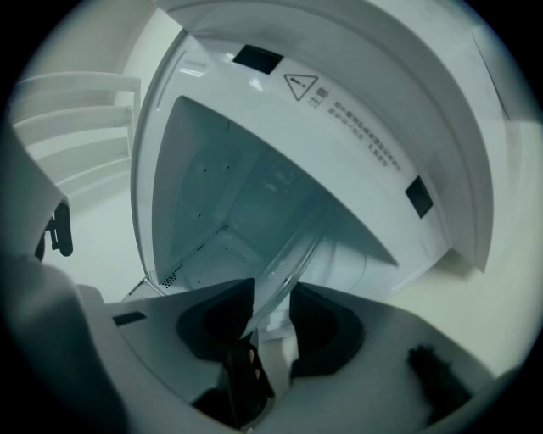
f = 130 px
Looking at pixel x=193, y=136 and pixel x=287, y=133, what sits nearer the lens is pixel x=287, y=133.
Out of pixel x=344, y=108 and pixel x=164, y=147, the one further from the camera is pixel x=164, y=147.
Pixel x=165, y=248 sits 16.1 centimeters from the camera.
